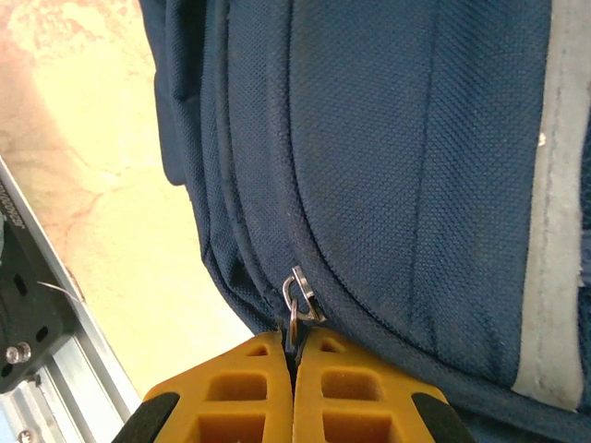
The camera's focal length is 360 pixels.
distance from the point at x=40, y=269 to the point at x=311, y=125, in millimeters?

About 222 mm

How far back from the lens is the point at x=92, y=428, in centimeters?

About 20.5 cm

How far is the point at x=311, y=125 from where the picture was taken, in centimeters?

About 8.0 cm

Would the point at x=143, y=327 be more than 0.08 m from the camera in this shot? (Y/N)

Y

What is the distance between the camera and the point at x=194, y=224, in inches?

About 7.7 in

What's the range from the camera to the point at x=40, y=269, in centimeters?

About 22.3 cm

